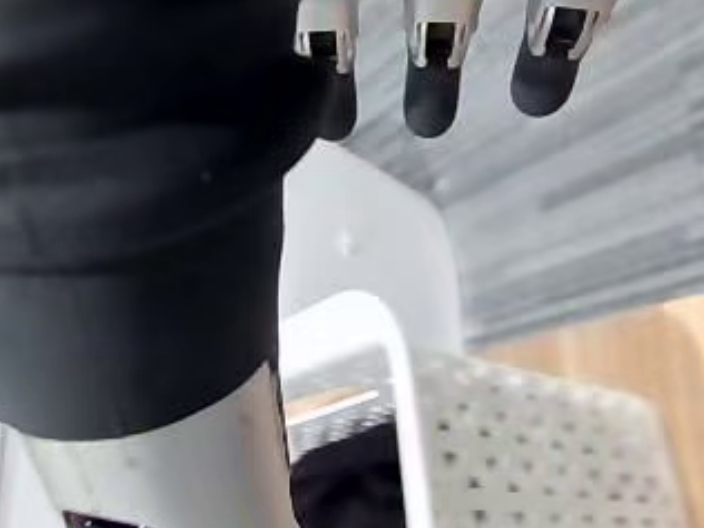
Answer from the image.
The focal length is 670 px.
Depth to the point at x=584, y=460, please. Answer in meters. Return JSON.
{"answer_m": 0.231}

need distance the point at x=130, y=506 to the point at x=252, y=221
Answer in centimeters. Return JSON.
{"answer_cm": 3.4}

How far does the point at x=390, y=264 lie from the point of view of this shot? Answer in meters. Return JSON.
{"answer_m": 0.967}

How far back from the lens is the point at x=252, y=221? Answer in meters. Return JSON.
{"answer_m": 0.064}

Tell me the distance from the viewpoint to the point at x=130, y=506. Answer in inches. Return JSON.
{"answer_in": 2.8}

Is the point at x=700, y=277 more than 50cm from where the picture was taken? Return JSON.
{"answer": true}

